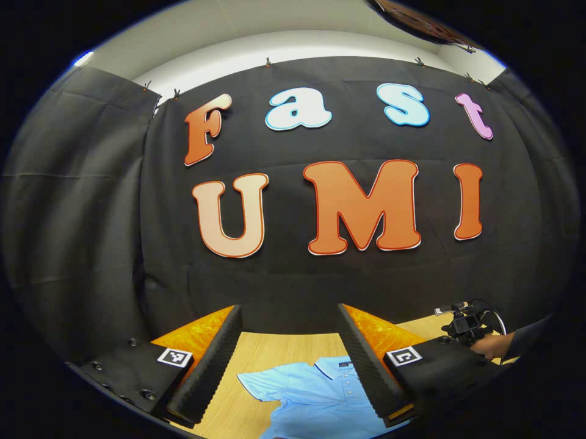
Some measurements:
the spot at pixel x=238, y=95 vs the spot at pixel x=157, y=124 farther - the spot at pixel x=157, y=124
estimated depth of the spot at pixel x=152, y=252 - 69.8 cm
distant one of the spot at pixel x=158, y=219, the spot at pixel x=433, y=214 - the spot at pixel x=158, y=219
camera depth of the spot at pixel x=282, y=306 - 65.2 cm
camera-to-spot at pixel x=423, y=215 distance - 54.3 cm
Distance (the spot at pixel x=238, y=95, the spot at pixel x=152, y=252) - 87.2 cm
